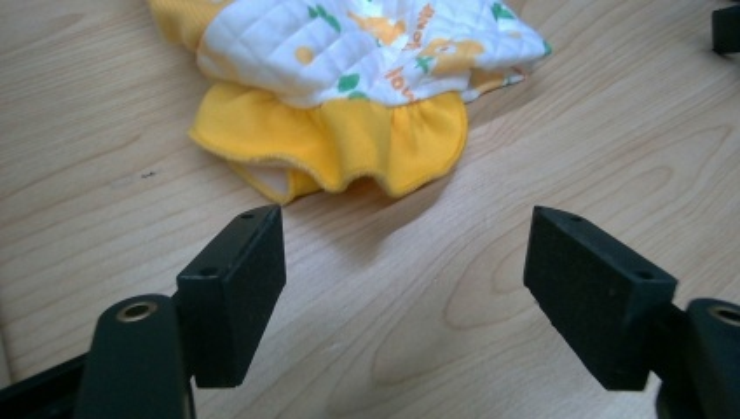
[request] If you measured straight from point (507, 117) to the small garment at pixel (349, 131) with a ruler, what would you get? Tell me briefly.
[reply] That's roughly 8.8 cm.
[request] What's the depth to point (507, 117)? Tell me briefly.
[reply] Roughly 17.3 cm from the viewpoint.
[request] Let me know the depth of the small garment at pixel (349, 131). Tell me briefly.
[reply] It's about 12.2 cm away.
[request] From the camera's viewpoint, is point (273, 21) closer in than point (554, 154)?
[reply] Yes.
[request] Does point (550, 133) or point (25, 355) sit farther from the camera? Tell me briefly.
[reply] Point (550, 133), I'd say.
